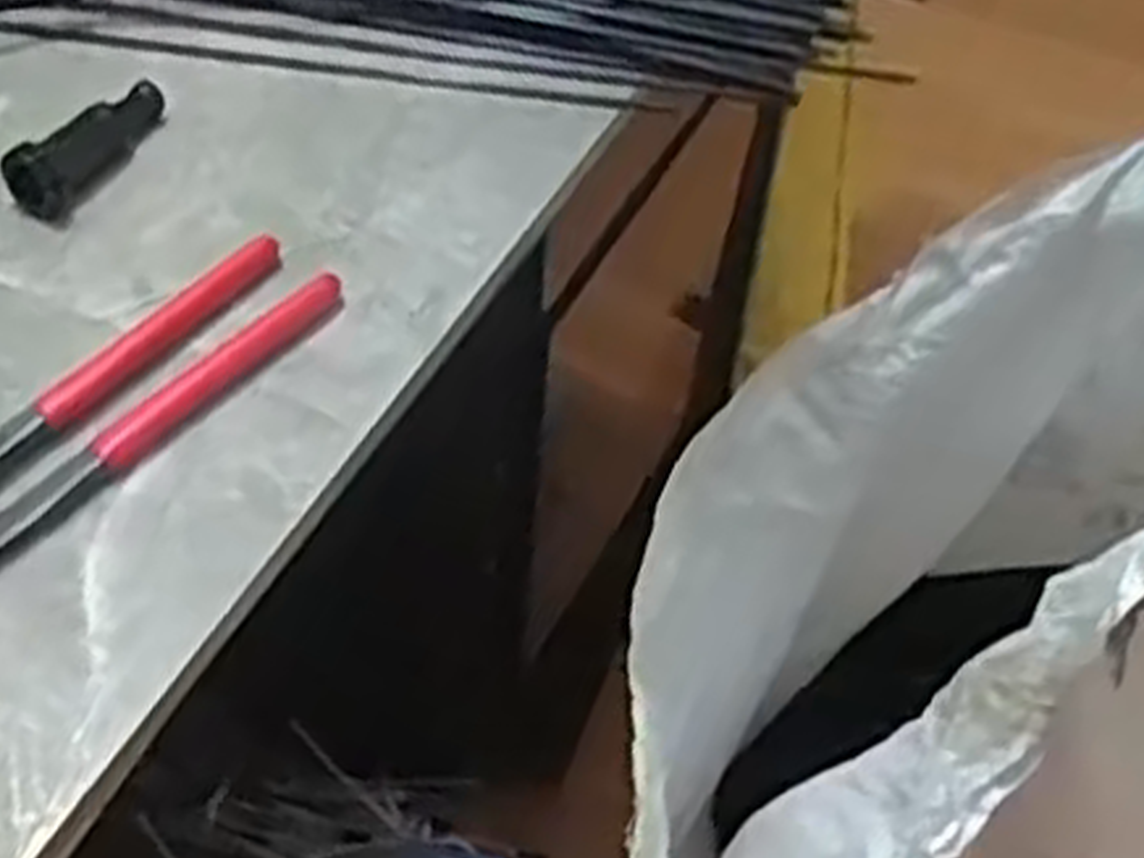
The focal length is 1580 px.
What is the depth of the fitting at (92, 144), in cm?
55.0
